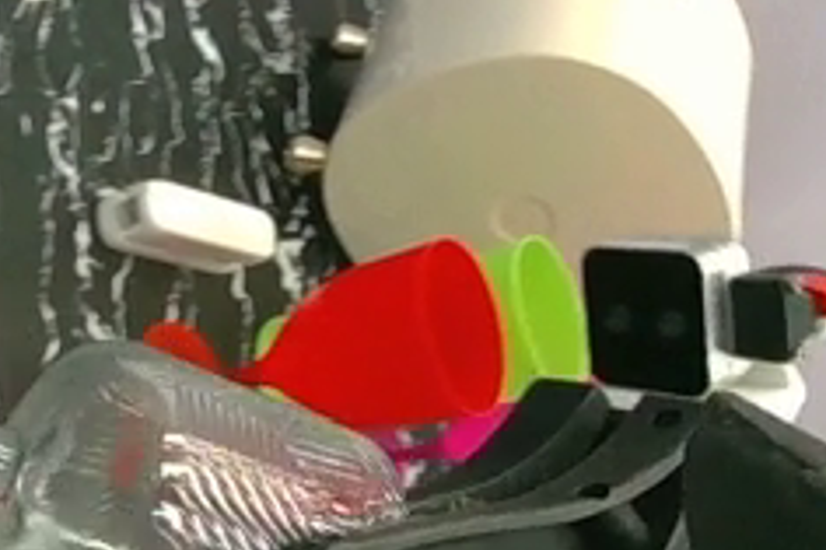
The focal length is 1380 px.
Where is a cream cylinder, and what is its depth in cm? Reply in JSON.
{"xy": [558, 75], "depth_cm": 72.8}
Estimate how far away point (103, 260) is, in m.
0.682
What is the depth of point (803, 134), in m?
0.980
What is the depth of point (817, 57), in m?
0.995
